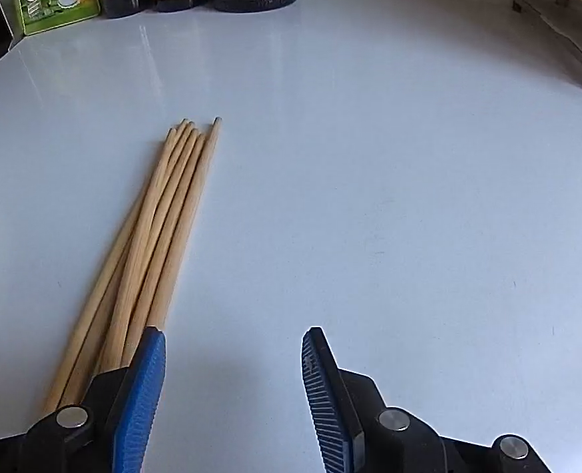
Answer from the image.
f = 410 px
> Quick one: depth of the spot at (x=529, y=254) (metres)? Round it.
0.18
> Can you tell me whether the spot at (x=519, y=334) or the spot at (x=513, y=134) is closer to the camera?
spot at (x=519, y=334)
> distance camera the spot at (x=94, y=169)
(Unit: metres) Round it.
0.23
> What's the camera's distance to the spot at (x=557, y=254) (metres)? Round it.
0.18
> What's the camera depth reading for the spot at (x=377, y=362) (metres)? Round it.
0.15
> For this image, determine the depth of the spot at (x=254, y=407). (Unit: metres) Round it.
0.14
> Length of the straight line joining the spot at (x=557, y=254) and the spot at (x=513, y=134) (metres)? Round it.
0.10
